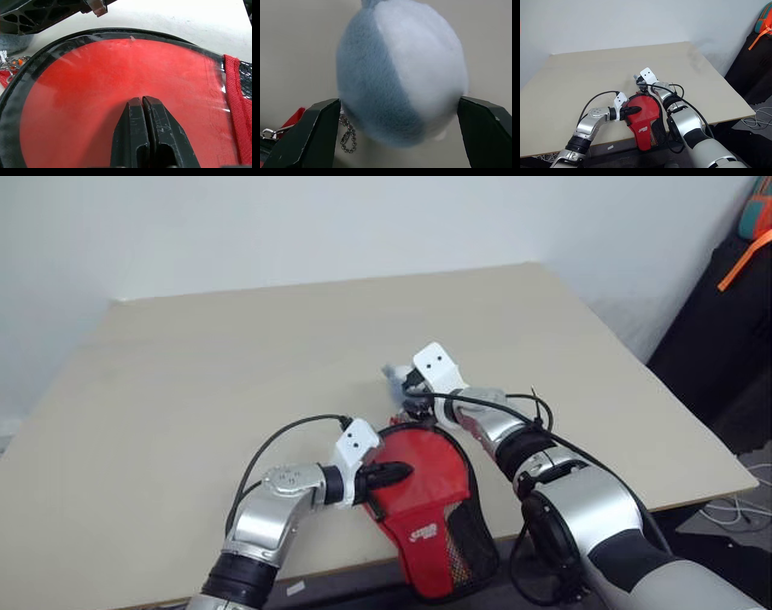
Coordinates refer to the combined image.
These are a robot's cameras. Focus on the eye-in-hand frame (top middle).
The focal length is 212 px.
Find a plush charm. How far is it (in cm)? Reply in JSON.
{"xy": [403, 71], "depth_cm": 8.2}
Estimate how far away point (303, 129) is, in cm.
6.9
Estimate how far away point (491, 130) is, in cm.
7.2
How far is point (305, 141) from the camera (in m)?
0.064
